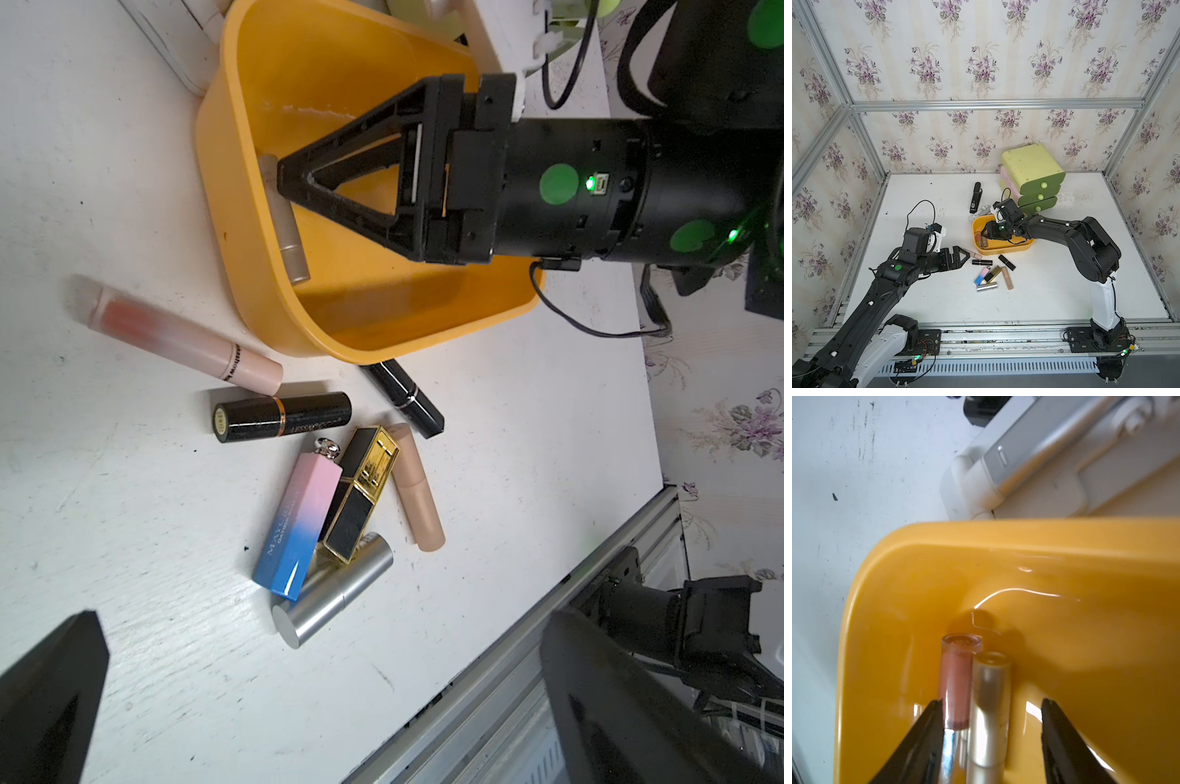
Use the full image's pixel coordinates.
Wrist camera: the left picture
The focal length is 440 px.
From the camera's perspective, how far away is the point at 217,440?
0.214 meters

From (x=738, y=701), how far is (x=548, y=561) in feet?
0.546

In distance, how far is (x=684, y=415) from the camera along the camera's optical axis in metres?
0.737

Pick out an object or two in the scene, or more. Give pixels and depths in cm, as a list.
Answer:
- black lipstick (281, 416): 22.2 cm
- pink-and-blue lipstick (298, 522): 22.4 cm
- pale pink tube (186, 335): 19.2 cm

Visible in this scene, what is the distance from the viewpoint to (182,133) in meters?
0.212

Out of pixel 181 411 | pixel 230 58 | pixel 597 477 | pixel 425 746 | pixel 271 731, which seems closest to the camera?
pixel 230 58

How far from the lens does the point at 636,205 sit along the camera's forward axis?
0.194 meters

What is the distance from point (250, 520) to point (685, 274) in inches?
9.18

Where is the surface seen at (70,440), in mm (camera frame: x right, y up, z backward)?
(-134, -19, -168)

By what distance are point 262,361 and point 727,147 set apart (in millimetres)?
209

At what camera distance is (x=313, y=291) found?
0.262m

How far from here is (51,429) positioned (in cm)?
16.4

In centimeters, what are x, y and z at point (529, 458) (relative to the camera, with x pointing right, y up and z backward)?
(12.6, -5.9, -43.7)

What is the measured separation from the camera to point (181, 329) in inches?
7.50

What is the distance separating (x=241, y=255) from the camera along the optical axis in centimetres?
19.4

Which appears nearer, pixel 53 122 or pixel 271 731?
pixel 53 122

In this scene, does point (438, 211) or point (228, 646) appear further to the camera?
point (228, 646)

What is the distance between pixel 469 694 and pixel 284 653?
17.8cm
